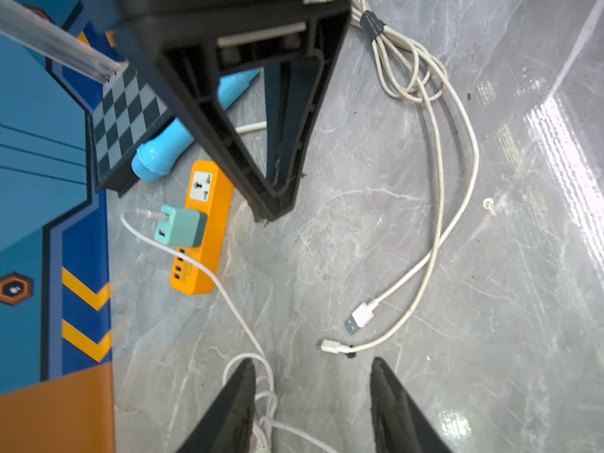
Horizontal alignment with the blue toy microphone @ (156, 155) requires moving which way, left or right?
left
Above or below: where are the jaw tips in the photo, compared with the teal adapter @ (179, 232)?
below
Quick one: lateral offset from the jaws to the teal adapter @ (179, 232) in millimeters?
left: 149 millimeters
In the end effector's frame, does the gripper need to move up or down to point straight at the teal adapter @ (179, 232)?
down
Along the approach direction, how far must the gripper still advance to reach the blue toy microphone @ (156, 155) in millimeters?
roughly 313 millimeters
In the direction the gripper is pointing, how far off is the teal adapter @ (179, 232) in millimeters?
roughly 192 millimeters
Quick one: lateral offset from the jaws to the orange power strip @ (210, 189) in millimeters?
left: 128 millimeters
